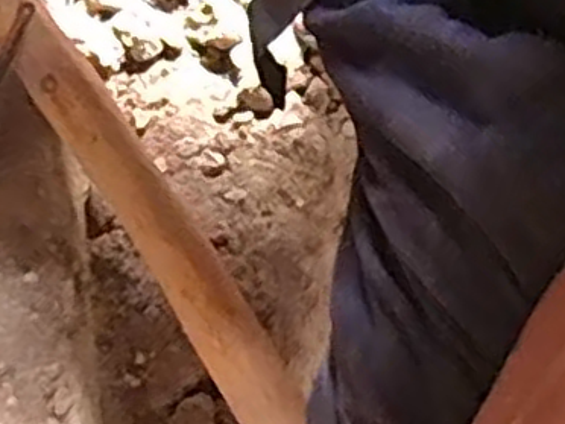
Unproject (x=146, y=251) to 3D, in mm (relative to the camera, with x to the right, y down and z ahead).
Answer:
(-75, 22, 524)

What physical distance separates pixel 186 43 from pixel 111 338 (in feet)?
0.678

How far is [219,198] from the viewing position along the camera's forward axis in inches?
23.89

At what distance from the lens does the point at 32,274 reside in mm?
548

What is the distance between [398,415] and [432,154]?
9.7cm

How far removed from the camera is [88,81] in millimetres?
551

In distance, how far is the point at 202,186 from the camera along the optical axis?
61.0 centimetres

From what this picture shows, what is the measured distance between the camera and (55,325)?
1.772ft

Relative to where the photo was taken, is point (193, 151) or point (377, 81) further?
point (193, 151)

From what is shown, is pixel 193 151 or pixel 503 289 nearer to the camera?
pixel 503 289

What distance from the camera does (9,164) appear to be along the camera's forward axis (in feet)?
1.857

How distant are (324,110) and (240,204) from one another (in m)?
0.087

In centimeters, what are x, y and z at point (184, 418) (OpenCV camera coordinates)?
(-5.9, 12.4, 58.2)

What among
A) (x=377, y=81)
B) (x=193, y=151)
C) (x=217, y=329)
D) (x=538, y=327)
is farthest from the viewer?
(x=193, y=151)

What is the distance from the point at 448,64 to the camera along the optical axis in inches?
14.01

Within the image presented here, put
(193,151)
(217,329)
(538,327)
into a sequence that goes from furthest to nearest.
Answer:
(193,151) → (217,329) → (538,327)

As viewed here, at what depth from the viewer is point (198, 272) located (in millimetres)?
524

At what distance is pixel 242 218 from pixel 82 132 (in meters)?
0.120

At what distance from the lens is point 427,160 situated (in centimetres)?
35.7

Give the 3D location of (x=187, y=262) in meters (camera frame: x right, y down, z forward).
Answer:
(-0.052, 0.027, 0.524)

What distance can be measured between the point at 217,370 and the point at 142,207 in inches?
3.87

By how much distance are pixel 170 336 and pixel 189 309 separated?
74mm
